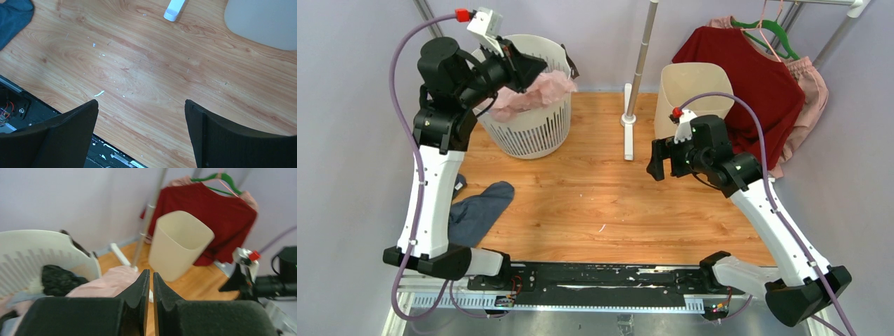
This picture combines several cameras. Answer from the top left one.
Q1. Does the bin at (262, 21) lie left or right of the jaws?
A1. right

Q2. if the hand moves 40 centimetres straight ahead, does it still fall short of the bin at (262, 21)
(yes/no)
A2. no

